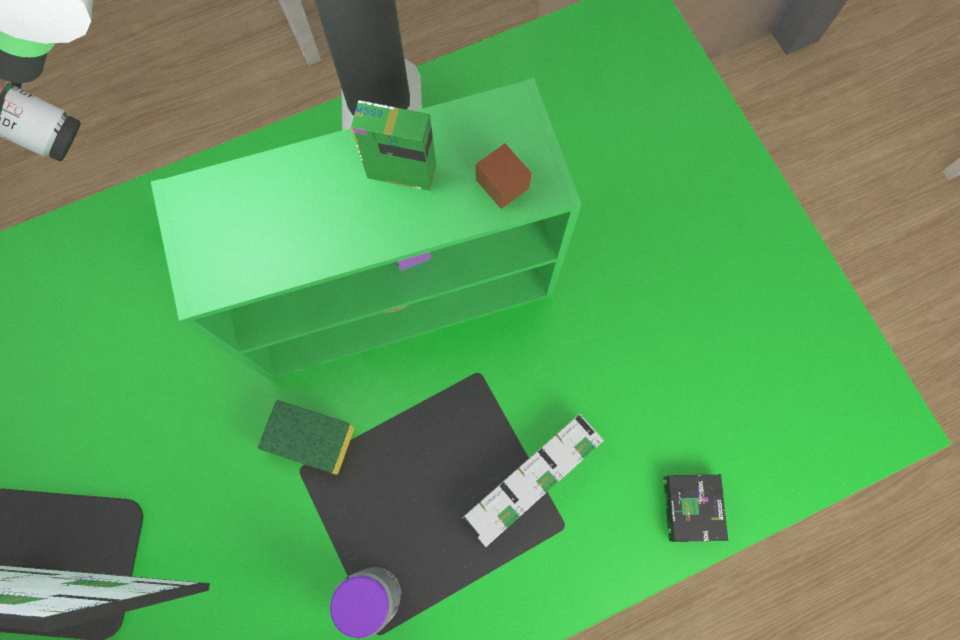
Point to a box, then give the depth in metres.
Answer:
(532, 480), 0.908 metres

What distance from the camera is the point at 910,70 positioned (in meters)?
2.128

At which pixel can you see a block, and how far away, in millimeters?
(503, 176), 692 millimeters

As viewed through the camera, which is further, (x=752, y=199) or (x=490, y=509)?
(x=752, y=199)

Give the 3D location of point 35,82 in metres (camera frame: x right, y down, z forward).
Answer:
(-1.304, -0.697, 2.120)

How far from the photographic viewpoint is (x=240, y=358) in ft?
2.807

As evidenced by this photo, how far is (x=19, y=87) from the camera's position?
87.0cm

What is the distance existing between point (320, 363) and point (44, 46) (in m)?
0.476

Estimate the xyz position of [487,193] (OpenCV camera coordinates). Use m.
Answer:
(0.008, -0.127, 0.724)

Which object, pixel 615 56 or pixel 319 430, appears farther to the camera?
pixel 615 56

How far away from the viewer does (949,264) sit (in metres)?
1.966

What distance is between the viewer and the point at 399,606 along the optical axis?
0.900m

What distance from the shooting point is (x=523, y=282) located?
1.009 m

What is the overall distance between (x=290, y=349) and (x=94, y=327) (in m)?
0.279

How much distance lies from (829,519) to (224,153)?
1.614 m

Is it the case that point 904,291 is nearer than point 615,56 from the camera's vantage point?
No

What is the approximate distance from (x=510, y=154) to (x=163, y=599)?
53.6 centimetres

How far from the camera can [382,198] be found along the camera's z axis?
28.49 inches

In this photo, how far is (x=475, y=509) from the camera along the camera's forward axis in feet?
2.950
